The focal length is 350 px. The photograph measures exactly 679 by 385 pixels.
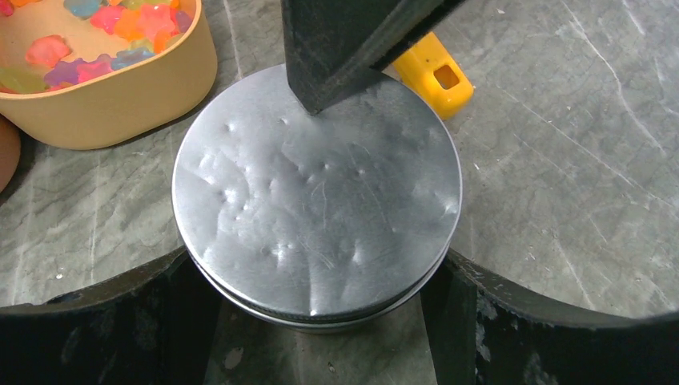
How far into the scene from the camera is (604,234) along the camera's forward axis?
16.5cm

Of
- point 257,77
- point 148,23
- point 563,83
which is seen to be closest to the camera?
point 257,77

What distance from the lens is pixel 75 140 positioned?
0.510 feet

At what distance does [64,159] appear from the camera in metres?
0.168

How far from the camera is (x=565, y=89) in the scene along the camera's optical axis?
20.8 cm

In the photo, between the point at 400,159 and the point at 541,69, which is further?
the point at 541,69

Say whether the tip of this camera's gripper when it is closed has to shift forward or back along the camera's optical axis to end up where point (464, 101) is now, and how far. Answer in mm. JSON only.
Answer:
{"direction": "forward", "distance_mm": 25}

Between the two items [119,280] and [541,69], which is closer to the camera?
[119,280]

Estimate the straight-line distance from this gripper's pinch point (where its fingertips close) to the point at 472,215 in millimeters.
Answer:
73

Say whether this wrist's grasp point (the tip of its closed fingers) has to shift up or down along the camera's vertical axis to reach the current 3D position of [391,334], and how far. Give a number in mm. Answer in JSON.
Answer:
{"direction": "down", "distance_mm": 39}

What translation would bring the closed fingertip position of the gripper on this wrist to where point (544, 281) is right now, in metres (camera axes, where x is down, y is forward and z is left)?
(0.021, 0.004, -0.098)

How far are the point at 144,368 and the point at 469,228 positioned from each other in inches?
5.43

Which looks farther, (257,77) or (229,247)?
(257,77)

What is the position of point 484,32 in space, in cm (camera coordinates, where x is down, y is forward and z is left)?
(-10.7, 22.7, -9.7)

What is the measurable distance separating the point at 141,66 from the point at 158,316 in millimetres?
105

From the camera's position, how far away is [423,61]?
17.4 cm

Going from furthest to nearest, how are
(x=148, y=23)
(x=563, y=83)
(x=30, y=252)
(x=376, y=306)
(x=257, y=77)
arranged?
(x=563, y=83), (x=148, y=23), (x=30, y=252), (x=257, y=77), (x=376, y=306)

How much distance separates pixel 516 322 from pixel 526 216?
0.118 m

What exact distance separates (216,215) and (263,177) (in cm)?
1.6

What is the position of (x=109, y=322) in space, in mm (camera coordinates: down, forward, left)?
(25, 67, 45)

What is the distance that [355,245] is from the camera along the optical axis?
0.087 meters

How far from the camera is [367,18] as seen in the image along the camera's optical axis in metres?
0.066

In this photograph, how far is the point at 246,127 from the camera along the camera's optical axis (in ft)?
0.336

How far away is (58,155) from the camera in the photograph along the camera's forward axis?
6.63 inches

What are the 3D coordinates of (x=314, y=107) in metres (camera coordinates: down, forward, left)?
(-0.025, 0.100, 0.007)

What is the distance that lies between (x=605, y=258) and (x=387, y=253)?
0.444ft

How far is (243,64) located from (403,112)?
5.24 inches
